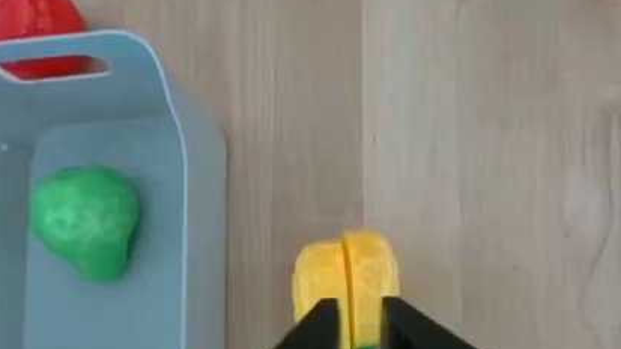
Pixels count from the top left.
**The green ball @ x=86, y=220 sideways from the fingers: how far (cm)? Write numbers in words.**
Left by twelve centimetres

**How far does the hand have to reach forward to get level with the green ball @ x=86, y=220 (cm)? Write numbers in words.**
Twelve centimetres

